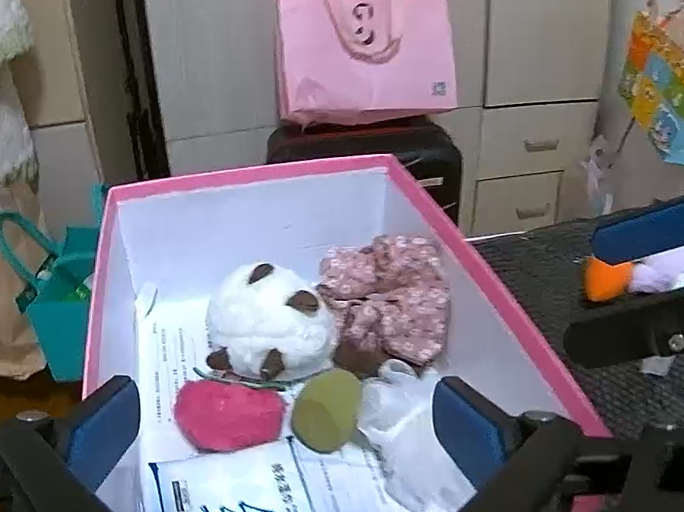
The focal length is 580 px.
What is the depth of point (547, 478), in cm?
7.3
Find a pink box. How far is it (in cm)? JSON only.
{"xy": [497, 291], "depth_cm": 27.4}
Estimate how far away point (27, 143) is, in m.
1.16
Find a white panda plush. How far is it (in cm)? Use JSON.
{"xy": [270, 322], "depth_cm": 34.0}
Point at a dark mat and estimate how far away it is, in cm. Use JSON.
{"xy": [544, 276], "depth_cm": 45.6}
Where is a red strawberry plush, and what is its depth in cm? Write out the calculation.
Location: (227, 416)
Edge pixels: (173, 411), (281, 427)
Span in the image = sqrt((281 - 173)**2 + (427 - 411)**2) = 109 px
Actual span ~ 6.2 cm
Distance = focal length * actual span / span in the image = 580 * 6.2 / 109 = 33.0 cm
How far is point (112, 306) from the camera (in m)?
0.32
